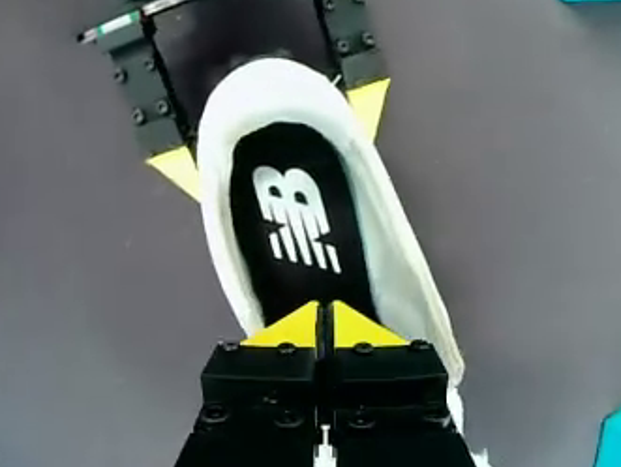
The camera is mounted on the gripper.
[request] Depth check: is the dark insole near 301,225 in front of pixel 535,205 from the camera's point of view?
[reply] Yes.
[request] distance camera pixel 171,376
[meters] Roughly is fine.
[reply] 0.24 meters.
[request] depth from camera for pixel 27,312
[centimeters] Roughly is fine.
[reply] 22 centimeters.
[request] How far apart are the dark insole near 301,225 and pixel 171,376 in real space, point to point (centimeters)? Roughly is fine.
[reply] 14 centimeters.
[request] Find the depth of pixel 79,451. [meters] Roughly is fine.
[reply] 0.24 meters.
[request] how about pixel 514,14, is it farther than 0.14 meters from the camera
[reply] Yes.
